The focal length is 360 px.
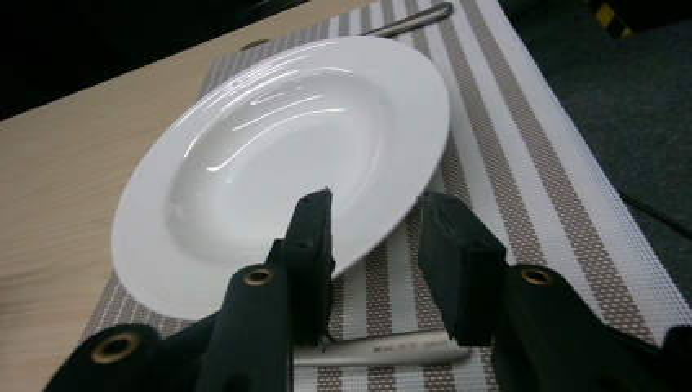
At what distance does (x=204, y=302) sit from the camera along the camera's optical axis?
0.511 feet

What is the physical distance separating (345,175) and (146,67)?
0.45m

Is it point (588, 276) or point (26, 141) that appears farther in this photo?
point (26, 141)

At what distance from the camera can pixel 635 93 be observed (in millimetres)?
942

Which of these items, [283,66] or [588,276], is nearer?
[588,276]

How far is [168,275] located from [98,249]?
13.9cm

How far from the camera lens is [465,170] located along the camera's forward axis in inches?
7.56

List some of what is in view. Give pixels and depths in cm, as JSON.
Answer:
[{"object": "fork handle", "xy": [384, 350], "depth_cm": 14.4}]

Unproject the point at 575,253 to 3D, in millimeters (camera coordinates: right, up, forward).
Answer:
(95, -24, 145)

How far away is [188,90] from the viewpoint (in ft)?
1.31

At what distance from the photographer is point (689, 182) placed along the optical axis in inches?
29.72

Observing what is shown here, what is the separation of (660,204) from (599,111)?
0.32m

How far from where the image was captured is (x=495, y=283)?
0.07m

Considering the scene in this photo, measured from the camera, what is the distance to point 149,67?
0.51 meters

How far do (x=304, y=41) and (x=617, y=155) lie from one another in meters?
0.86

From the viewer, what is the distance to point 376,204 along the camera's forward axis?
16.1 cm

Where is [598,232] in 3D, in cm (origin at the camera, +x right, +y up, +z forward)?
(10.6, -1.6, 14.7)

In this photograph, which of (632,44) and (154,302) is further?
(632,44)
